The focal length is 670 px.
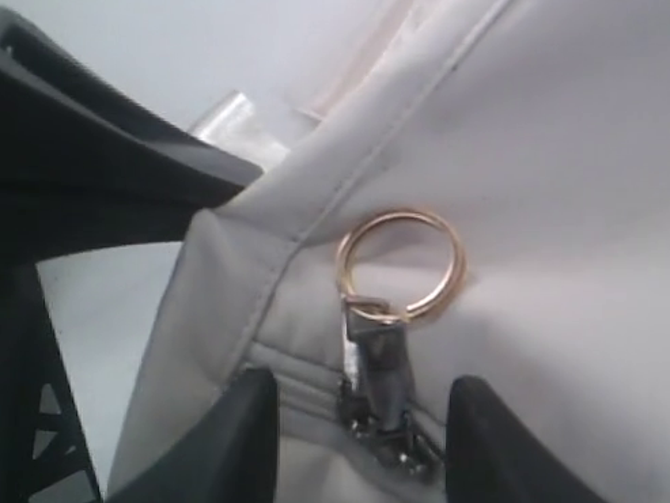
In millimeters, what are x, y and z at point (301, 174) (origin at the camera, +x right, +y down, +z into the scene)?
(-9, -19, 169)

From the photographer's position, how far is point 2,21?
16.2 cm

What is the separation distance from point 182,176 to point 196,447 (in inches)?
3.50

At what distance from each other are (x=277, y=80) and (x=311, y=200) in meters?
0.245

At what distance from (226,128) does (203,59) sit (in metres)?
0.227

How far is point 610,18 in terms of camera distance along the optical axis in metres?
0.157

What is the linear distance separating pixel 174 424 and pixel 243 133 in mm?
97

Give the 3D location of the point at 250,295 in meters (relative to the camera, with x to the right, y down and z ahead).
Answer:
(-0.021, 0.011, 0.168)

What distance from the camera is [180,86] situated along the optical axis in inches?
16.72

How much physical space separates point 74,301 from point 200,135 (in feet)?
0.800

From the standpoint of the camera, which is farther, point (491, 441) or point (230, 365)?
point (230, 365)

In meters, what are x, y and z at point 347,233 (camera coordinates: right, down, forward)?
(0.003, -0.005, 0.170)

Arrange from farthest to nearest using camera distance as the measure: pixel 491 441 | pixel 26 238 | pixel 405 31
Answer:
pixel 405 31 → pixel 26 238 → pixel 491 441

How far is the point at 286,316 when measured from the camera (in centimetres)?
16.5

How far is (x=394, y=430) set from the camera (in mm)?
147

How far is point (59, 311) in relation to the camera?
16.48 inches

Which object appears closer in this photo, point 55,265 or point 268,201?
point 268,201

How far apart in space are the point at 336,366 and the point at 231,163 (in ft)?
0.209

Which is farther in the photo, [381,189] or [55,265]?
[55,265]

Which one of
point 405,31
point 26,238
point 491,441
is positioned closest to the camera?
point 491,441

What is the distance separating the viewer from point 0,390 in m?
0.452

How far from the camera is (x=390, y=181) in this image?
168mm

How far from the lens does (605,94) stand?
6.19 inches
